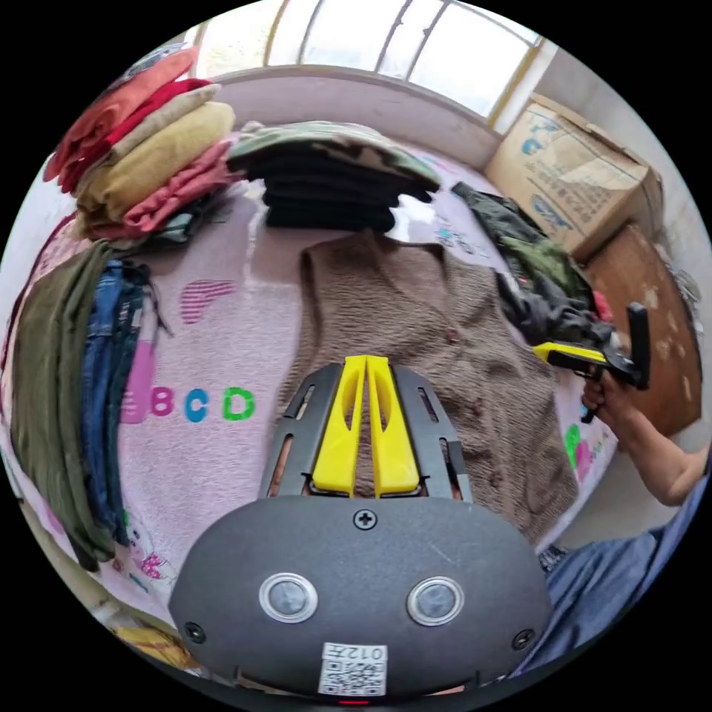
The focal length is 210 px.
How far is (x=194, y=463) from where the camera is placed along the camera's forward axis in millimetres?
174

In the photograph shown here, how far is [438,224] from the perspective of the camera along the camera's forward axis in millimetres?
472

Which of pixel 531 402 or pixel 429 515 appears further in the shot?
pixel 531 402

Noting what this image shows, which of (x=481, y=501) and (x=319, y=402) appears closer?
(x=319, y=402)

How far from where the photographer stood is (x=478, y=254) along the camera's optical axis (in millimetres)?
467

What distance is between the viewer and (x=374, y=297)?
286 mm

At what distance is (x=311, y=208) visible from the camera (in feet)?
0.997

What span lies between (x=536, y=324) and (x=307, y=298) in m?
0.458

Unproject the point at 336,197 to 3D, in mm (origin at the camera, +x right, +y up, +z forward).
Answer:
(-41, 285, 294)

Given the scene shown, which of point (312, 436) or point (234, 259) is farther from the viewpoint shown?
point (234, 259)

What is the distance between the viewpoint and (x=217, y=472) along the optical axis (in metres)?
0.177

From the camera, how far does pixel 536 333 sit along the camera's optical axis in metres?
0.356

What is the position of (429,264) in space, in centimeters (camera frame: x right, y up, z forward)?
(13.4, 19.0, 36.4)

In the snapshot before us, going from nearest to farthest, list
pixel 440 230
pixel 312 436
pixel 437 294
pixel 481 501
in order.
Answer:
pixel 312 436 < pixel 481 501 < pixel 437 294 < pixel 440 230

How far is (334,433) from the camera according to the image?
7.8 centimetres

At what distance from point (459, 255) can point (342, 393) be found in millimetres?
503

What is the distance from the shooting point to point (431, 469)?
6.5 centimetres

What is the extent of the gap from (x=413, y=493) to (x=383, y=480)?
0.038 ft

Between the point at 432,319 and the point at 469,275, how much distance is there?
0.534 feet

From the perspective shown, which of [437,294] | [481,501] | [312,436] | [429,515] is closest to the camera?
[429,515]

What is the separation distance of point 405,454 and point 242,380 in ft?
0.708

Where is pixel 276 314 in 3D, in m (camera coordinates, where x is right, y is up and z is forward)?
(-0.113, 0.065, 0.263)

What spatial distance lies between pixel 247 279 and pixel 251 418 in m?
0.202
